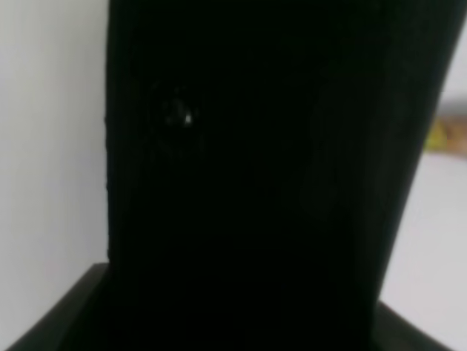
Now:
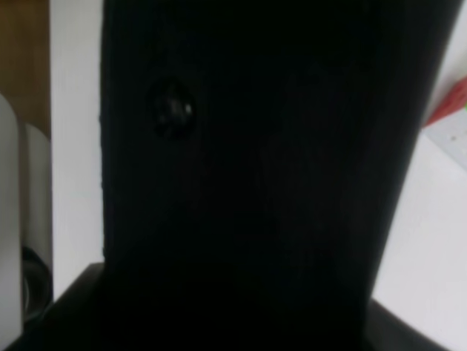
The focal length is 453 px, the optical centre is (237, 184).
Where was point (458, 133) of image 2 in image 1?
out of view
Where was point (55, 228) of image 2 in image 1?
out of view
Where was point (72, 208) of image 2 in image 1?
out of view
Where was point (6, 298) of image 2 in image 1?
out of view
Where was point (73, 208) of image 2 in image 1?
out of view
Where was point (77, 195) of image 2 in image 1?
out of view
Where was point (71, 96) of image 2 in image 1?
out of view
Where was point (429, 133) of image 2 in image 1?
out of view
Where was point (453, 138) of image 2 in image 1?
out of view
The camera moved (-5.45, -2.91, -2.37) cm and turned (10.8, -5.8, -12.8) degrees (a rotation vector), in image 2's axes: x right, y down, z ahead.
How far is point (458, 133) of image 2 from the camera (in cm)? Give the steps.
In image 1: out of view, so can't triangulate
Depth ≈ 31.9 cm
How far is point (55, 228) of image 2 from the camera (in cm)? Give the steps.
In image 1: out of view, so can't triangulate
Depth ≈ 31.6 cm
